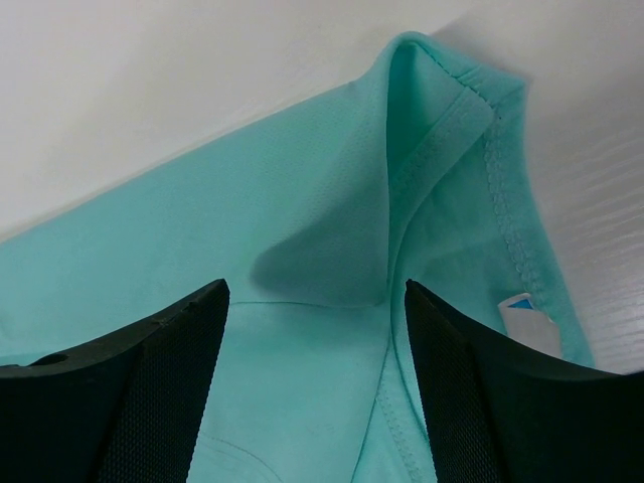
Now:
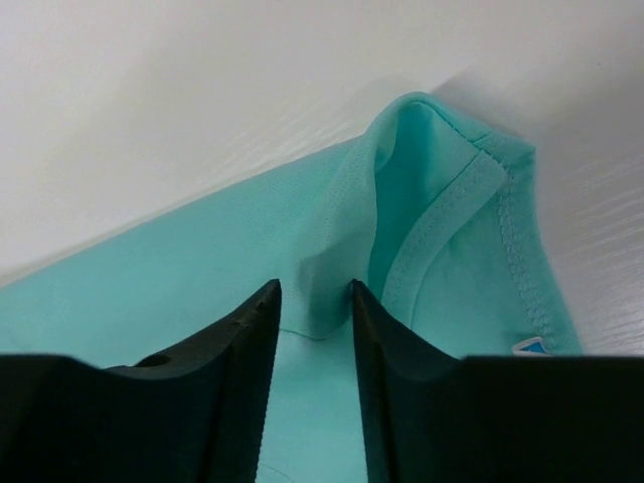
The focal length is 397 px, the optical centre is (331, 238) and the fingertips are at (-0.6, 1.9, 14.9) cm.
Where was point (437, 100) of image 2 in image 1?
[426, 37]
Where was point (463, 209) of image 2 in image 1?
[447, 155]
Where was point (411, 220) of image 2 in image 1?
[393, 169]
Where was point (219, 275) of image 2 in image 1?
[195, 240]
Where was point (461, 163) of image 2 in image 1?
[445, 102]
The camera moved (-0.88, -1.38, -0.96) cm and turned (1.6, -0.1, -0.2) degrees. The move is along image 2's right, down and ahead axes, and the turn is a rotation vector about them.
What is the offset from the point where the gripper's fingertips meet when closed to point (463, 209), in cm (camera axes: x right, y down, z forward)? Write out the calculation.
In image 1: (447, 155)
Lens distortion: small
Corrected for the turn = (447, 155) rotated by (-1.6, 0.1, 0.2) degrees = (447, 167)
Shift in y = 167 − 209 = -42 px
Pixels from centre = 167 − 238 = -71 px
Depth = (focal length × move down − pixels from centre × move ahead) ÷ shift = (397 × (-1.38) − (-71) × (-0.96)) ÷ (-42) = (-547.86 − 68.16) ÷ (-42) = -616.02 ÷ (-42) = 14.7 cm
Right of the camera = (x − centre x) × depth ÷ focal length = (463 − 331) × 14.7 ÷ 397 = 4.9 cm
Down from the camera = (y − centre y) × depth ÷ focal length = (209 − 238) × 14.7 ÷ 397 = -1.1 cm
From the fingertips = (right, down, depth) − fingertips = (4.9, -1.1, 14.7) − (-0.6, 1.9, 14.9) = (5.5, -3.0, -0.2) cm
Between the fingers? no
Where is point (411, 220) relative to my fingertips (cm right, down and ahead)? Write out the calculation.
In image 1: (393, 169)
Lens distortion: small
Corrected for the turn = (393, 169) rotated by (-1.6, 0.1, 0.2) degrees = (394, 181)
Shift in y = 181 − 220 = -39 px
Pixels from centre = 181 − 238 = -57 px
Depth = (focal length × move down − pixels from centre × move ahead) ÷ shift = (397 × (-1.38) − (-57) × (-0.96)) ÷ (-39) = (-547.86 − 54.72) ÷ (-39) = -602.58 ÷ (-39) = 15.5 cm
Right of the camera = (x − centre x) × depth ÷ focal length = (411 − 331) × 15.5 ÷ 397 = 3.1 cm
Down from the camera = (y − centre y) × depth ÷ focal length = (220 − 238) × 15.5 ÷ 397 = -0.7 cm
From the fingertips = (right, down, depth) − fingertips = (3.1, -0.7, 15.5) − (-0.6, 1.9, 14.9) = (3.7, -2.6, 0.6) cm
Between the fingers? no
